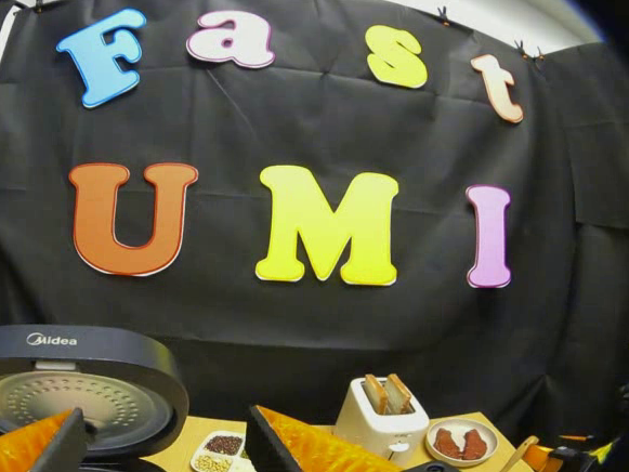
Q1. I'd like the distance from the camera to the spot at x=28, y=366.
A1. The spot at x=28, y=366 sits about 15.7 cm away.

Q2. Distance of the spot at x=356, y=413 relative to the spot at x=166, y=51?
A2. About 102.0 cm apart.

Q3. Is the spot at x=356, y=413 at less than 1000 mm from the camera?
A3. yes

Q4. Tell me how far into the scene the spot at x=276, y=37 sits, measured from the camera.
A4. Approximately 79.3 cm.

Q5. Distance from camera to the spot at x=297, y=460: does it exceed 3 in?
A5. yes

